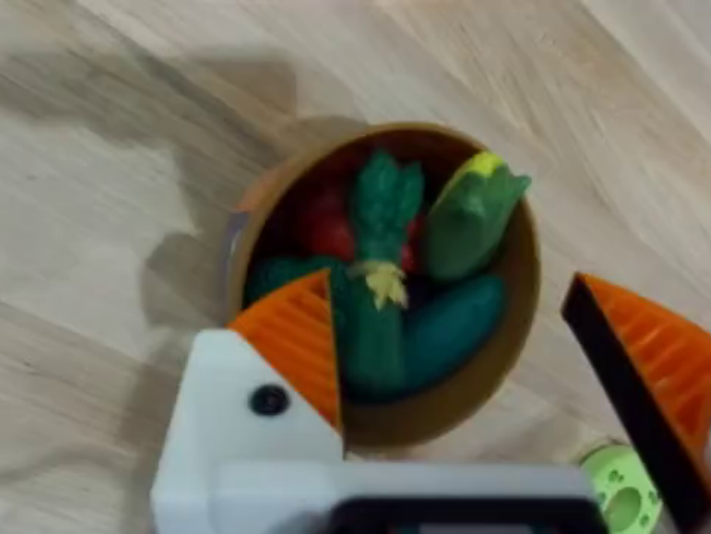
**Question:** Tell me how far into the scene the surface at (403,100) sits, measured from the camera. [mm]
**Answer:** 315 mm

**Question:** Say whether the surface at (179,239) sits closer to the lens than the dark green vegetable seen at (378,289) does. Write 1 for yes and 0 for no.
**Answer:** 0

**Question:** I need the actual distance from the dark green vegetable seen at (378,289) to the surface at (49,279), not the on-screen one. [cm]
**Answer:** 15.9 cm

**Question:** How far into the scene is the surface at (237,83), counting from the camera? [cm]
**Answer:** 27.5 cm

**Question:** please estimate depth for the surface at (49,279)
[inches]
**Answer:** 10.0 in

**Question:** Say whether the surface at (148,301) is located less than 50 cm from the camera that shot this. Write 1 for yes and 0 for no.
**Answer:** 1

